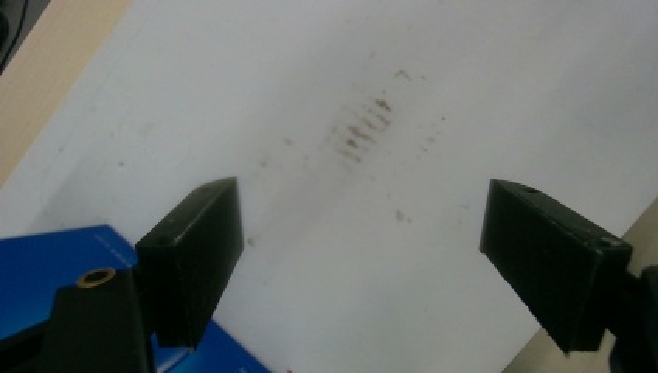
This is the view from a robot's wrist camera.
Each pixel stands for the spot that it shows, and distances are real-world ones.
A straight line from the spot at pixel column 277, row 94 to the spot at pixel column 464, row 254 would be 23.0 cm long.
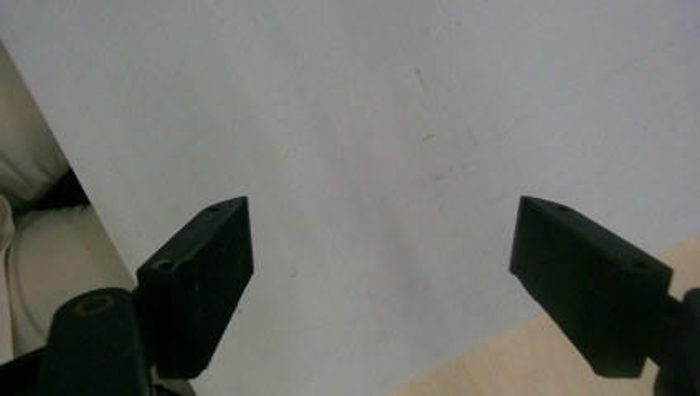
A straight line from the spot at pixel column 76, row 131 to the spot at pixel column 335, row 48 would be 18.4 cm long.
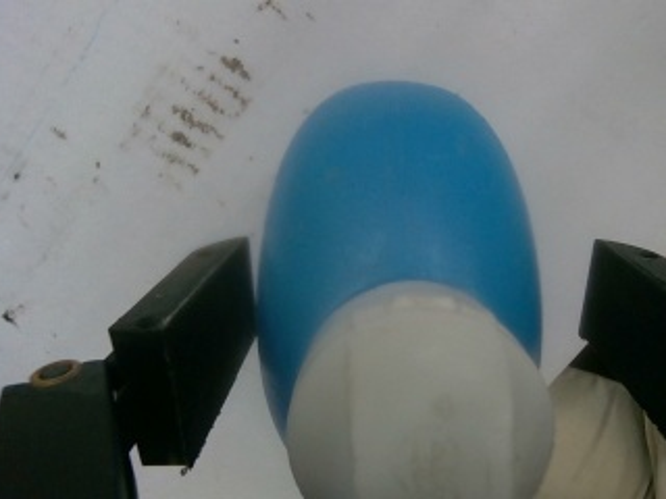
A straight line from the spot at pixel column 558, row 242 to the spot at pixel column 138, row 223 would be 22.2 cm long.
